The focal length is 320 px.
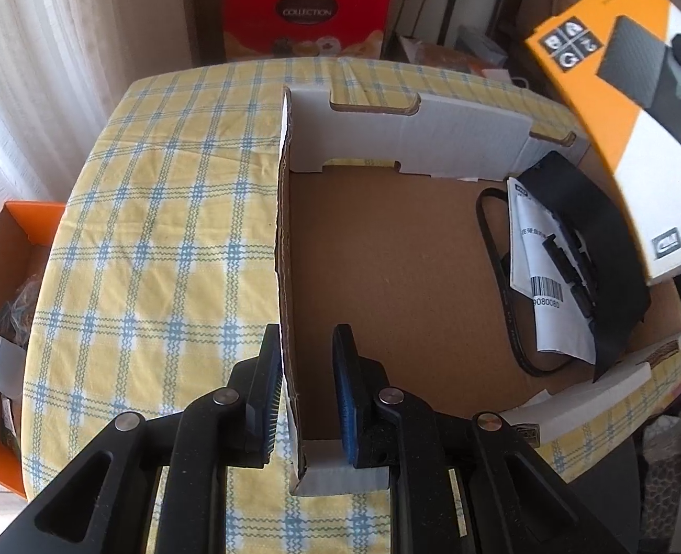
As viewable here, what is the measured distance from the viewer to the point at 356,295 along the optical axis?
0.544 ft

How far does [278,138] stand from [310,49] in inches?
18.37

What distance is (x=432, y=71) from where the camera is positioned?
0.31 meters

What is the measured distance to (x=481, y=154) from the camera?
0.645 feet

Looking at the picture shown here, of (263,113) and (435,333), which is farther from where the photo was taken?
(263,113)

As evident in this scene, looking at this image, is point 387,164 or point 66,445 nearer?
point 66,445

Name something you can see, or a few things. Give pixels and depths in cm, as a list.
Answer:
- open cardboard box (394,293): 17.0 cm
- barcode (548,290): 15.9 cm
- yellow checked cloth (164,251): 17.0 cm

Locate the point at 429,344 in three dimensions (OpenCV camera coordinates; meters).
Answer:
(0.046, 0.035, 0.160)

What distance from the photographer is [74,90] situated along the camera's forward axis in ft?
0.75

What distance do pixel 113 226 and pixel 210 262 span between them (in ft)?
0.26

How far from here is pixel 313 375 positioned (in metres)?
0.14

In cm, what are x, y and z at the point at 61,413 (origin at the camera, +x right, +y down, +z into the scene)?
(-15.0, 8.0, 11.7)

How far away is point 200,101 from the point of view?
9.33 inches

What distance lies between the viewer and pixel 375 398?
82 millimetres

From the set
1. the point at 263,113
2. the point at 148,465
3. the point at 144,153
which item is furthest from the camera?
the point at 263,113

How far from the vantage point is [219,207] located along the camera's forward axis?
18.7cm

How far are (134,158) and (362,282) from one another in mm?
192
